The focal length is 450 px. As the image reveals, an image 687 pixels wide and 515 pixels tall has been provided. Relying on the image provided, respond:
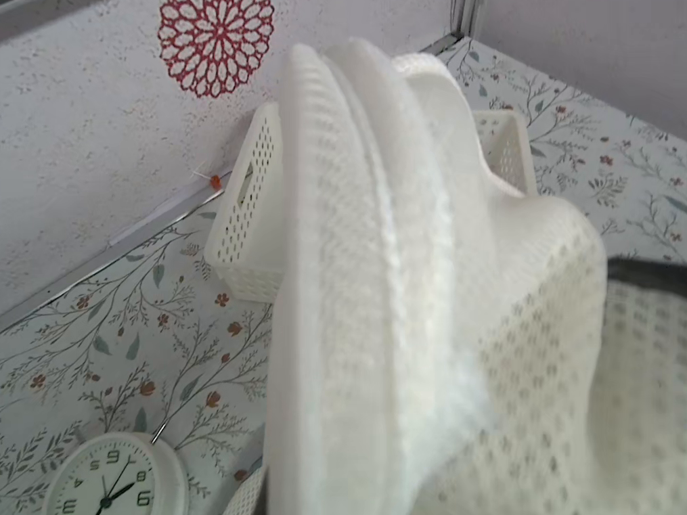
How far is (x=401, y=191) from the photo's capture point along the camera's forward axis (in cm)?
7.0

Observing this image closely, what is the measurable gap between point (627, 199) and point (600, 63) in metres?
0.243

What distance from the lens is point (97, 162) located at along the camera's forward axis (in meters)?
0.540

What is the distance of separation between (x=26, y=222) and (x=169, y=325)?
216mm

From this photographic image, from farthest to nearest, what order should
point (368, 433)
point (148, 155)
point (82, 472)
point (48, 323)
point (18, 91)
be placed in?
point (148, 155), point (48, 323), point (18, 91), point (82, 472), point (368, 433)

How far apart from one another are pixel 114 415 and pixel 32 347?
0.446ft

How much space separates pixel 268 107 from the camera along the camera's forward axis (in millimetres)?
592

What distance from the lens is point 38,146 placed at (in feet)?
1.587

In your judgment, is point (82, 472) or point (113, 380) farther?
point (113, 380)

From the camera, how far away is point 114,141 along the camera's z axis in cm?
53.7

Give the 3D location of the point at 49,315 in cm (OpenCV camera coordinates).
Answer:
(-34.7, 6.2, 52.4)

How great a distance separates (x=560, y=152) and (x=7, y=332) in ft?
2.392

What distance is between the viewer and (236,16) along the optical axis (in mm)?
543

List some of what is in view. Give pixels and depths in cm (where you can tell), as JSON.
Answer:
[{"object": "mesh", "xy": [402, 335]}, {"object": "white alarm clock", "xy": [114, 510], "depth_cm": 38.2}]

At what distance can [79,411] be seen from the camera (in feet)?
1.531

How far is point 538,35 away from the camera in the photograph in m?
0.746

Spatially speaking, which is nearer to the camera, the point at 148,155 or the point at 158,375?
the point at 158,375

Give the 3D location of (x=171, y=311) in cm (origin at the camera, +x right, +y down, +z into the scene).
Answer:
(-20.2, 5.7, 52.5)
